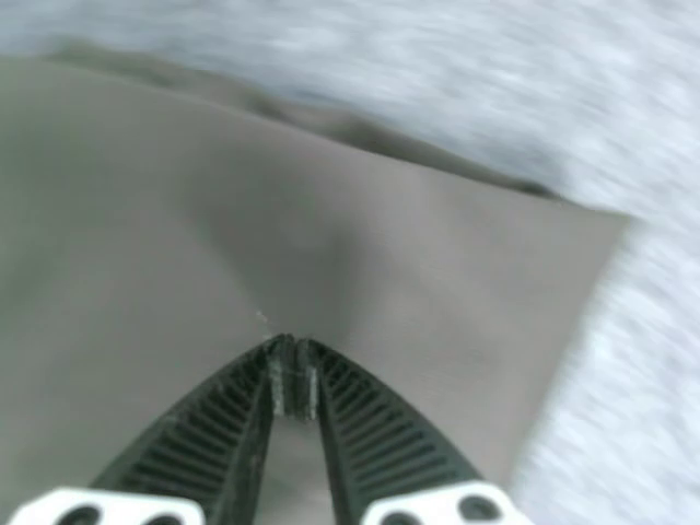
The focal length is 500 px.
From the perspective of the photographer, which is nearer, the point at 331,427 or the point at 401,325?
the point at 331,427

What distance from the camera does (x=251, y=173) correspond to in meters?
0.16

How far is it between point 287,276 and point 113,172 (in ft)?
0.22

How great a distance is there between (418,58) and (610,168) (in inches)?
2.89

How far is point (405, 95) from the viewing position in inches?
6.87

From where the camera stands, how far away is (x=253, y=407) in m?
0.10

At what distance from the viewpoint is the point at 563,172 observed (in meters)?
0.17

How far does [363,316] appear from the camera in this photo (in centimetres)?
15.7

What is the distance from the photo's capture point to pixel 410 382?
0.512 ft

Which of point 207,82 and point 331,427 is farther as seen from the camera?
point 207,82

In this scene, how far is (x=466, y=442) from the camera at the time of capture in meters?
0.16

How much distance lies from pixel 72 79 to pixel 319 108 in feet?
0.26

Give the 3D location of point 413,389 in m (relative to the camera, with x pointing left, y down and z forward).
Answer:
(-0.023, 0.042, 0.156)

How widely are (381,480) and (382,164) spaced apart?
9.7 centimetres

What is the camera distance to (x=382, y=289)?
0.16 metres

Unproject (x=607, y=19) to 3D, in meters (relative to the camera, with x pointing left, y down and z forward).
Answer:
(-0.085, -0.076, 0.160)

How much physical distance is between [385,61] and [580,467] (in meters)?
0.16

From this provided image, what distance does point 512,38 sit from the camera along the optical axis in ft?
0.54

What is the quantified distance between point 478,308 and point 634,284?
0.06 metres

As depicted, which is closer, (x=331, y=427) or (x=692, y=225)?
(x=331, y=427)

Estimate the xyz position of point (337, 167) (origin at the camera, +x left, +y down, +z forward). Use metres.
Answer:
(0.001, -0.028, 0.155)
